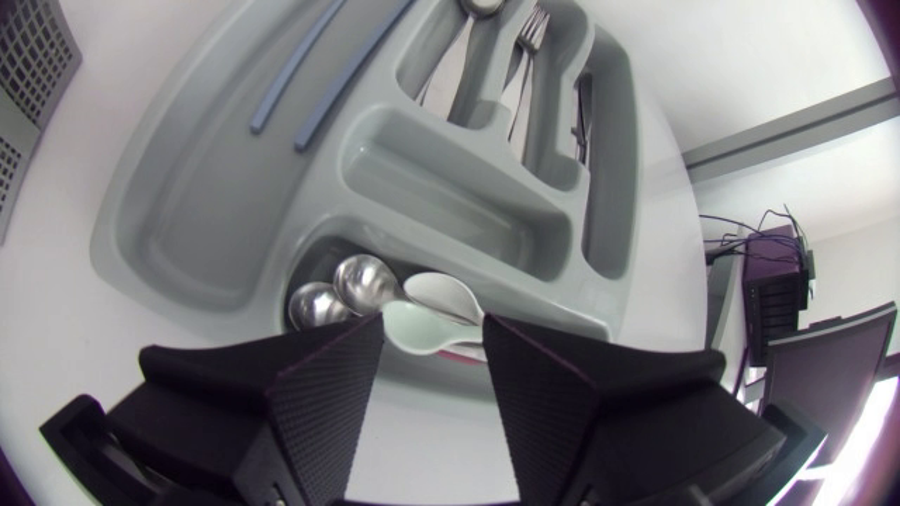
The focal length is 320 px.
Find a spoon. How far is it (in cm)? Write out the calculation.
Location: (419, 332)
Edge pixels: (421, 354), (436, 313)
Apparent size = √((436 - 421)² + (354 - 313)²) = 44 px
Physical size ≈ 2.1 cm
Depth = focal length × physical size / apparent size = 320 × 2.1 / 44 = 15.3 cm
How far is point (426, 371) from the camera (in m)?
0.159
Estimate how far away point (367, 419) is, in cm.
14.1
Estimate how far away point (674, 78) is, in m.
0.482
